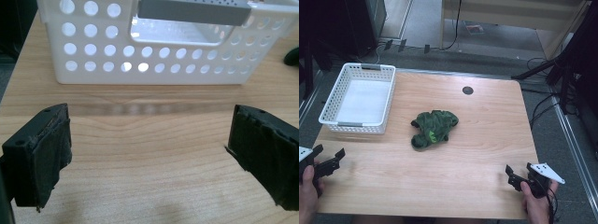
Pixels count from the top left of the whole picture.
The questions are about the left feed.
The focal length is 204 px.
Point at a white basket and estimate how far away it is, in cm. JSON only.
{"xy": [142, 56], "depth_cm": 16.7}
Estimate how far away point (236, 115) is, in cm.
9.3
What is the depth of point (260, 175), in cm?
8.1
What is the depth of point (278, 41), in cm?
32.5
